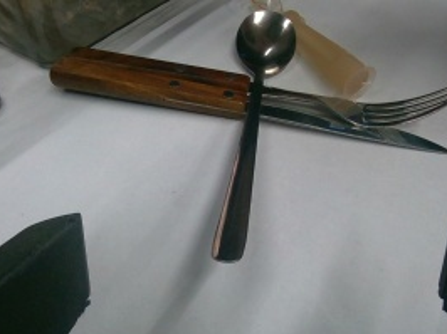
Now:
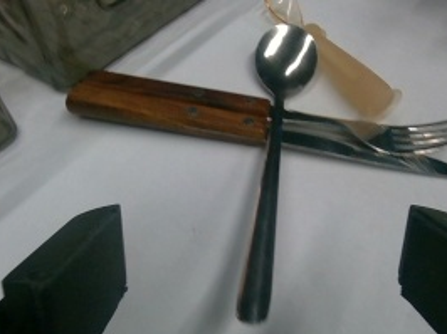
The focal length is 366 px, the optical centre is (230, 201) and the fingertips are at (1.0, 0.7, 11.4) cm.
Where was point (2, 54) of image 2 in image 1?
out of view
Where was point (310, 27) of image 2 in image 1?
[288, 13]
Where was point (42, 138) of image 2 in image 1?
[26, 109]
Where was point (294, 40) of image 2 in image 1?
[274, 24]
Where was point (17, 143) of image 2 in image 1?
[0, 113]
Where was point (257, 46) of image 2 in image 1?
[238, 29]
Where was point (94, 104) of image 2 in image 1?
[78, 76]
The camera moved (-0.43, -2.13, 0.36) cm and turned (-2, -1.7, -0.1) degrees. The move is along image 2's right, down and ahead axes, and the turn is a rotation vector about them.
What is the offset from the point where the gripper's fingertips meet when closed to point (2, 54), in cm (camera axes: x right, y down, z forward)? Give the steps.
Match in image 1: out of view, so can't triangulate
Estimated depth ≈ 20.3 cm
Right of the camera ≈ -12.8 cm
Down from the camera ≈ -8.3 cm
Offset = (right, down, depth) - fingertips = (-12.8, -8.3, 20.3) - (1.0, 0.7, 11.4) = (-13.8, -9.0, 8.9) cm
Would closing now pinch that exact spot? no
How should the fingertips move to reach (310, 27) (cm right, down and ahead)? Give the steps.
Match in image 1: (288, 13)
Lens distortion: small
Corrected for the turn = (288, 13) rotated by (2, 1.7, 0.1) degrees = (301, -4)
Parallax in y = -4 - 27 = -31 px
Pixels from centre = -4 - 201 = -205 px
Depth = (focal length × move down - pixels from centre × move ahead) / parallax = (366 × (-2.13) - (-205) × 0.36) / (-31) = (-779.58 - (-73.8)) / (-31) = -705.78 / (-31) = 22.8 cm
Right of the camera = (x - centre x) × depth / focal length = (310 - 230) × 22.8 / 366 = 5.0 cm
Down from the camera = (y - centre y) × depth / focal length = (27 - 201) × 22.8 / 366 = -10.8 cm
Offset = (right, down, depth) - fingertips = (5.0, -10.8, 22.8) - (1.0, 0.7, 11.4) = (4.0, -11.5, 11.4) cm
Would closing now pinch that exact spot? no
